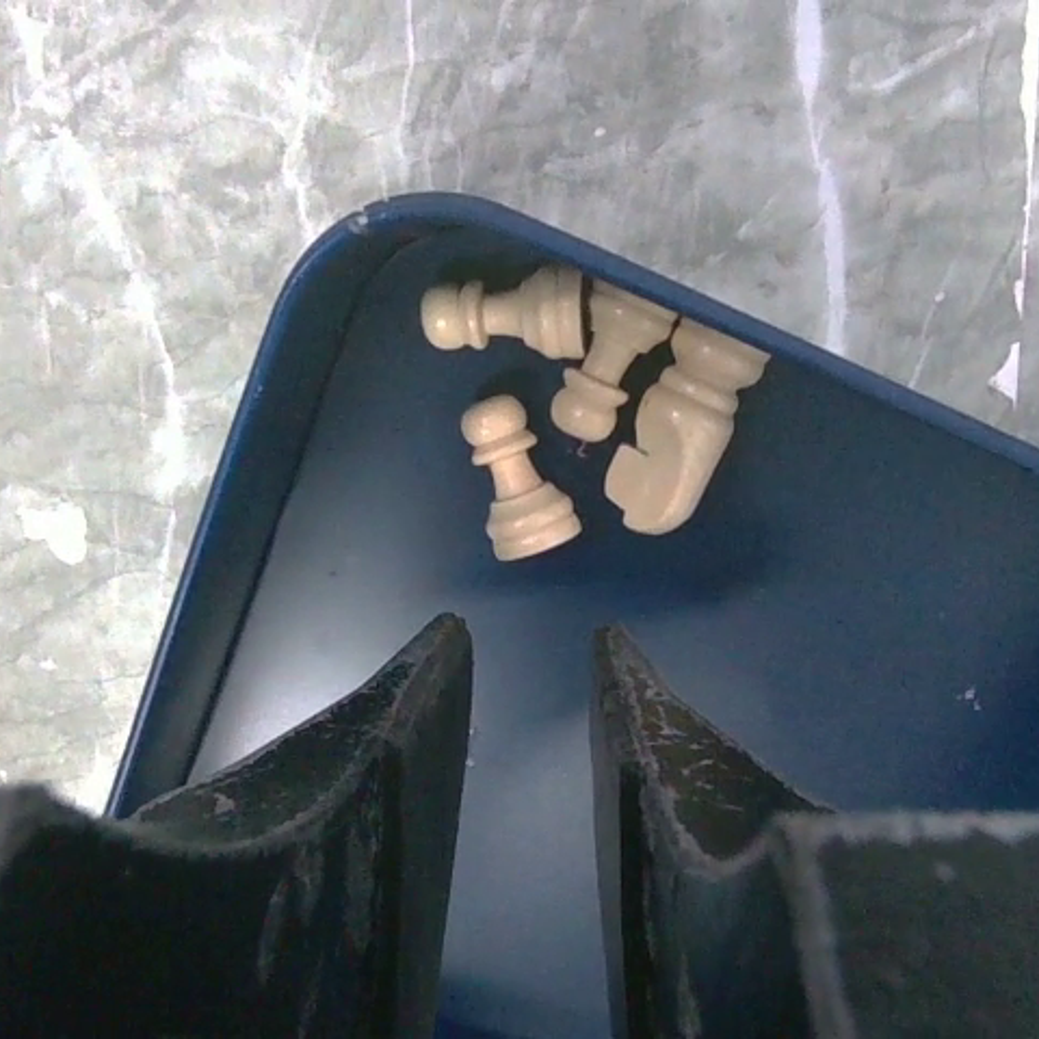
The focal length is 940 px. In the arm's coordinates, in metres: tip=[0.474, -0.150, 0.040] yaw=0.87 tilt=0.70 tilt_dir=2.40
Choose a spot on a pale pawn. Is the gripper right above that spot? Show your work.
Pale pawn: pixel (533, 520)
Spot straight below the gripper: (530, 587)
Error right in the image ≈ 0.000 m
Error up in the image ≈ 0.016 m
Image right, in the arm's axes = (cos(yaw), sin(yaw)) = (cos(0.87), sin(0.87)) = (0.645, 0.764)
Image up, in the arm's axes = (-sin(yaw), cos(yaw)) = (-0.764, 0.645)
Move = error right × image right + error up × image up = 0.000 × (0.645, 0.764) + 0.016 × (-0.764, 0.645) = (-0.012, 0.010) m
Goal = tip + move = (0.474, -0.150) + (-0.012, 0.010) = (0.462, -0.140) m
Length of the move = √((-0.012)² + 0.010²) = 0.016 m
Lined up (within 0.02 m)? 0.016 < 0.02, so yes
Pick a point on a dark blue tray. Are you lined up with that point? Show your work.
Dark blue tray: pixel (897, 572)
Spot straight below the gripper: (530, 587)
Error right in the image ≈ 0.070 m
Error up in the image ≈ 0.004 m
Image right, in the arm's axes = (cos(yaw), sin(yaw)) = (cos(0.87), sin(0.87)) = (0.645, 0.764)
Image up, in the arm's axes = (-sin(yaw), cos(yaw)) = (-0.764, 0.645)
Move = error right × image right + error up × image up = 0.070 × (0.645, 0.764) + 0.004 × (-0.764, 0.645) = (0.042, 0.056) m
Goal = tip + move = (0.474, -0.150) + (0.042, 0.056) = (0.516, -0.094) m
Length of the move = √(0.042² + 0.056²) = 0.070 m
Lined up (within 0.02 m)? 0.070 ≥ 0.02, so no
